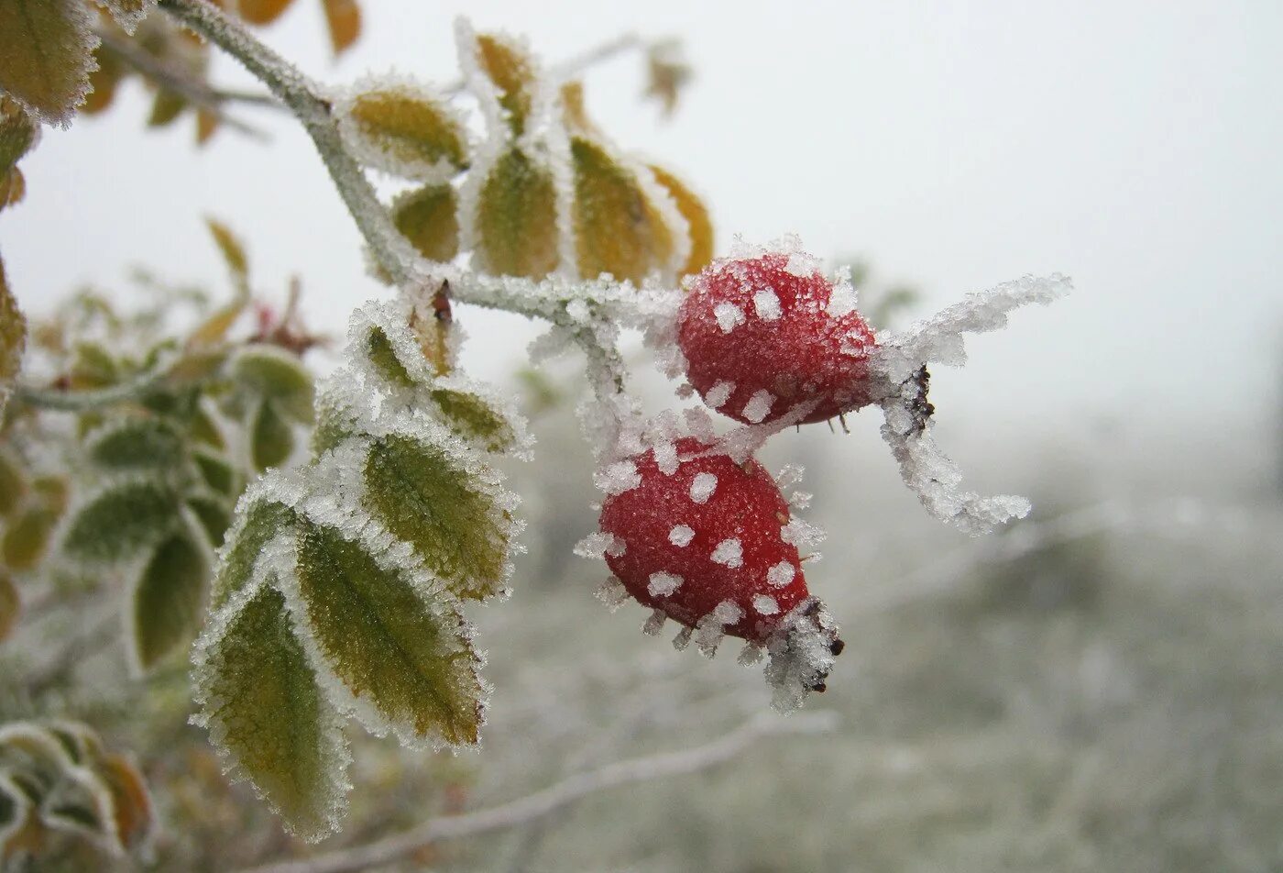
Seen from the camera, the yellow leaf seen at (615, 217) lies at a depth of 0.108 meters.
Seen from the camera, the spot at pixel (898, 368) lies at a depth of 0.076 meters.
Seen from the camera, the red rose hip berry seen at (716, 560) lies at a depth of 0.077 meters.
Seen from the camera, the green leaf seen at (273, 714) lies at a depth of 0.072 meters.
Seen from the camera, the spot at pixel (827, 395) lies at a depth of 0.077 meters.
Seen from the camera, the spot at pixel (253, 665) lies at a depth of 0.072 meters.
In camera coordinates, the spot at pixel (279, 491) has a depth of 0.074 meters.
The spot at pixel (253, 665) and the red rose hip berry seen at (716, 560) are 0.029 meters apart.
